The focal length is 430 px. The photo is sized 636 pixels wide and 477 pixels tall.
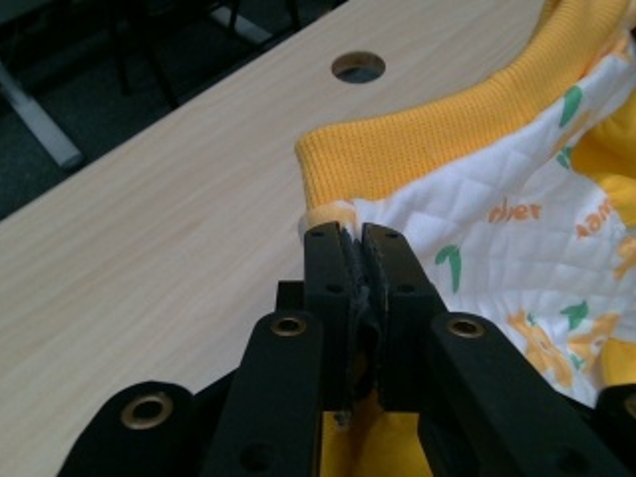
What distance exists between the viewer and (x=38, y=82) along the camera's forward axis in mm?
1509

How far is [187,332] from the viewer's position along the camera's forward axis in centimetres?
26.2

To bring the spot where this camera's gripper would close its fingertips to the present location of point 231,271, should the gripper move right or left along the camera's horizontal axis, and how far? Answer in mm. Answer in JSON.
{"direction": "left", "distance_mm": 66}

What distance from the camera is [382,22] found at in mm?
439

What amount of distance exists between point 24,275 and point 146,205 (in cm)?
9.3

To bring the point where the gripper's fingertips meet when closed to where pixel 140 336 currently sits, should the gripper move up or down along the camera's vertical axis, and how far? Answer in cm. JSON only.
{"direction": "down", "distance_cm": 5.3}

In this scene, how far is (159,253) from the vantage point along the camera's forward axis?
29.5 centimetres

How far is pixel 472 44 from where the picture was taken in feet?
1.340

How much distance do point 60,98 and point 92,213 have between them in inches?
55.49

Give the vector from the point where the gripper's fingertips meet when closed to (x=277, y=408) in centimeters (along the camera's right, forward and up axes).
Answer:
(-1.4, -6.0, -1.4)

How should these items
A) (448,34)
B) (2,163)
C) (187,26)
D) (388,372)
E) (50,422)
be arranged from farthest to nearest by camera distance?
(187,26) > (2,163) > (448,34) > (50,422) > (388,372)

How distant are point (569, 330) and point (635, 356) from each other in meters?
0.047

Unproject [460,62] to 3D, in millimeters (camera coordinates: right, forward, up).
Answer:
(130, 394, 161)

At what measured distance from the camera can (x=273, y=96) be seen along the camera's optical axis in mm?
383

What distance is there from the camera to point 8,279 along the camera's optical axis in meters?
0.291

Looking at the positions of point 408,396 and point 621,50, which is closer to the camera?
point 408,396

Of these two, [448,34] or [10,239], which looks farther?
[448,34]

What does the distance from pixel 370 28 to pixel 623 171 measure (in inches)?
12.74

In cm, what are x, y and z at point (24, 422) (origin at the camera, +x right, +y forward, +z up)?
(-16.4, 23.7, -10.3)

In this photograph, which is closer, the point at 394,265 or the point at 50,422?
the point at 394,265

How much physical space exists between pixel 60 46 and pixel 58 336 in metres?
1.779

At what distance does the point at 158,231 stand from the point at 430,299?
0.874 feet

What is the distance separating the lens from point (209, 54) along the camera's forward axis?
4.842ft

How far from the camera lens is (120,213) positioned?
1.041ft

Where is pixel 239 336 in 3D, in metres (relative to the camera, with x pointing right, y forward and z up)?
(-0.047, 0.259, -0.059)

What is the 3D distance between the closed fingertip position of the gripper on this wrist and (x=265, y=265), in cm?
17.7

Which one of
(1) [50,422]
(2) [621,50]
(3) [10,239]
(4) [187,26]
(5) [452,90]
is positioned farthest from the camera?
(4) [187,26]
